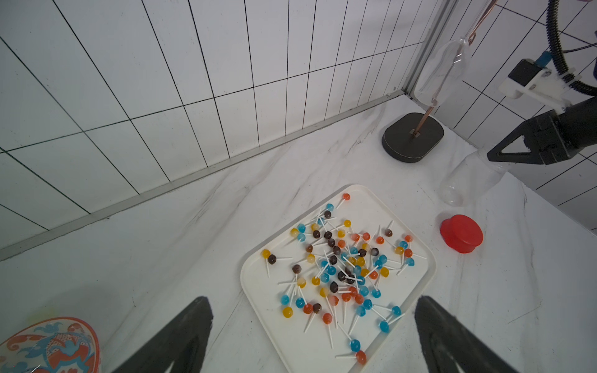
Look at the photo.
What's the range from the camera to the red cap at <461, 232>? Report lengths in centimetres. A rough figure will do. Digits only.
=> 41
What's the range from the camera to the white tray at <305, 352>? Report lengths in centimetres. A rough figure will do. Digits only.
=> 29
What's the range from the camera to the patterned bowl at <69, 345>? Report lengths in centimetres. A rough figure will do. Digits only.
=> 24
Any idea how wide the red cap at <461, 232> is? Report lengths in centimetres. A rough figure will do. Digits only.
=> 7
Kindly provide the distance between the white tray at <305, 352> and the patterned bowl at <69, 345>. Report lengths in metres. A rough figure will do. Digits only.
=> 0.28
